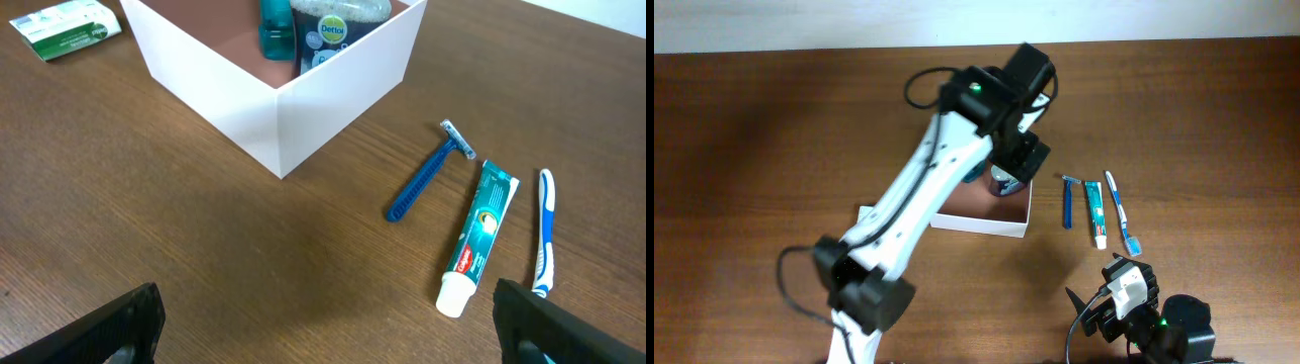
Would the small green-and-white packet located at (66,25) remain out ahead of the end effector after it moves 17 cm forward?
yes
Up-down offset from the TCP line to the small green-and-white packet located at (66,25), per the wrist camera?
7.8 cm up
From the jaws, how far left or right is the small green-and-white packet located at (66,25)?
27.2 cm to the left
